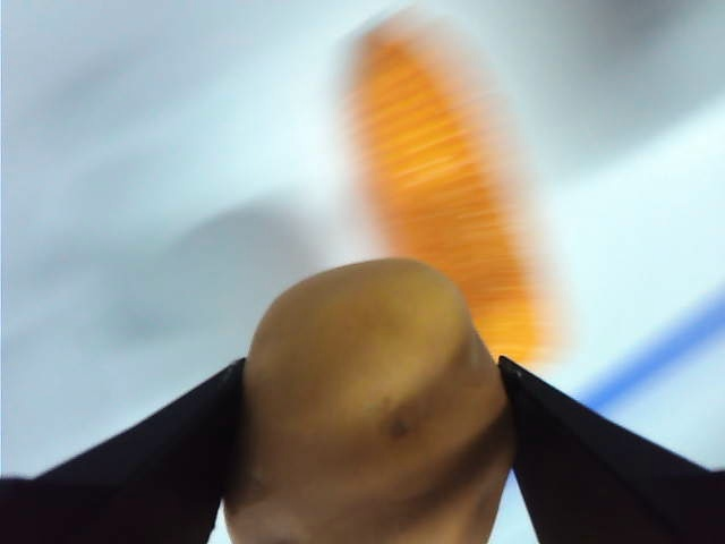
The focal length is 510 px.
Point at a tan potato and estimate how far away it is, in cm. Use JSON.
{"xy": [378, 435], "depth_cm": 9.2}
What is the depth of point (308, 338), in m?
0.100
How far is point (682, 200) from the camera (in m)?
0.233
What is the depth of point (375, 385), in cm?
9.3
